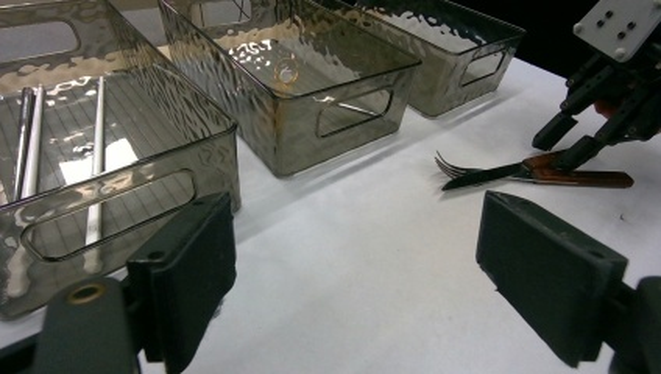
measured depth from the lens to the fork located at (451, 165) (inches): 13
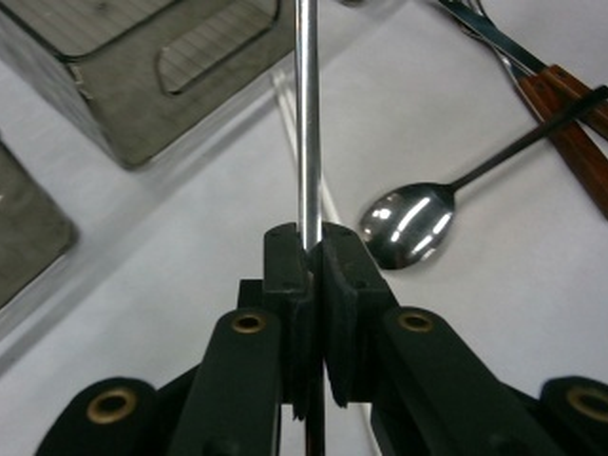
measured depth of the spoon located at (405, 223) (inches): 8
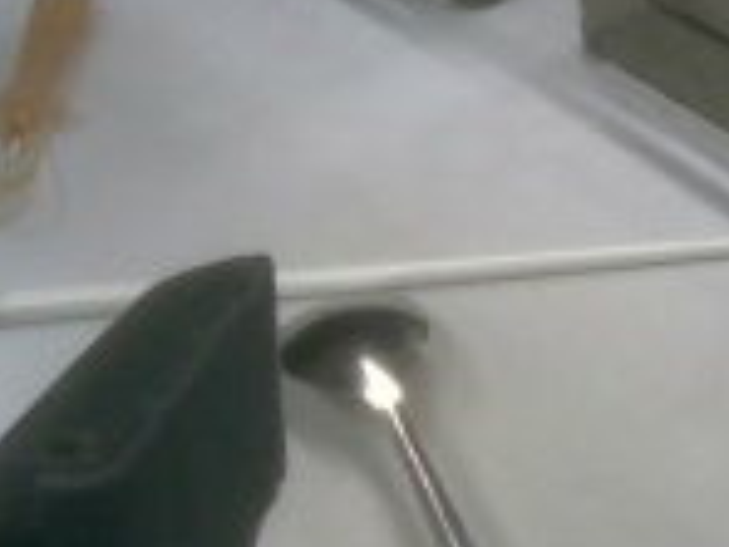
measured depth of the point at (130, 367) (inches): 3
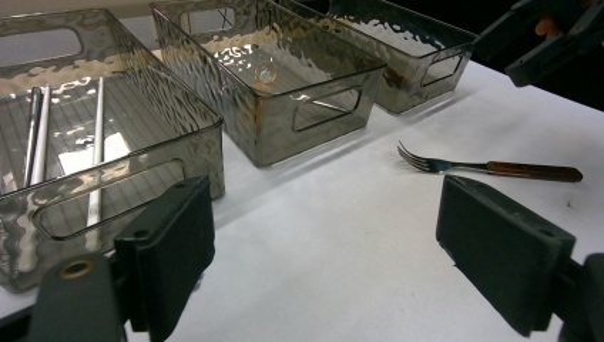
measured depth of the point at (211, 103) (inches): 13
